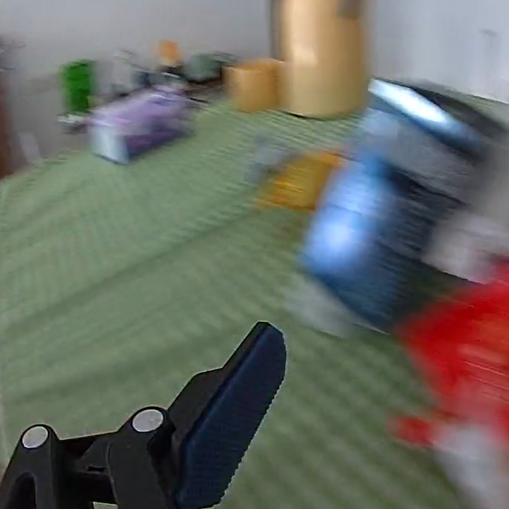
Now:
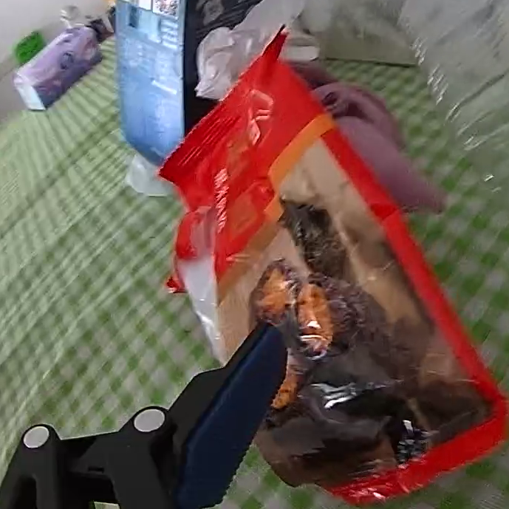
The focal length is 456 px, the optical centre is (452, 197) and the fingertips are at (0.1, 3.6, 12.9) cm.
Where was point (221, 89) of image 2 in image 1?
[466, 268]
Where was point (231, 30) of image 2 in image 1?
[482, 218]
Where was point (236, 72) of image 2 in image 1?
[491, 259]
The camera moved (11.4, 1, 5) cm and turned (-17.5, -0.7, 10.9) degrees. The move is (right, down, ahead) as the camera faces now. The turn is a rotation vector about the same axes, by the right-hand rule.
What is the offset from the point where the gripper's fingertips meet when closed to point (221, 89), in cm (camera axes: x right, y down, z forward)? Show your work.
Same point in image 1: (466, 268)
Lens distortion: too large to triangulate
Depth by eye ≈ 17.8 cm
Right of the camera ≈ -10.2 cm
Down from the camera ≈ -4.7 cm
Offset = (right, down, depth) − fingertips = (-10.2, -4.7, 17.8) − (0.1, 3.6, 12.9) = (-10.3, -8.3, 4.9) cm
Between the fingers? no
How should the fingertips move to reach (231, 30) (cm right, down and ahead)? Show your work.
Same point in image 1: (482, 218)
Lens distortion: too large to triangulate
Depth by eye ≈ 17.5 cm
Right of the camera ≈ -9.8 cm
Down from the camera ≈ -7.4 cm
Offset = (right, down, depth) − fingertips = (-9.8, -7.4, 17.5) − (0.1, 3.6, 12.9) = (-9.9, -11.0, 4.6) cm
Between the fingers? no
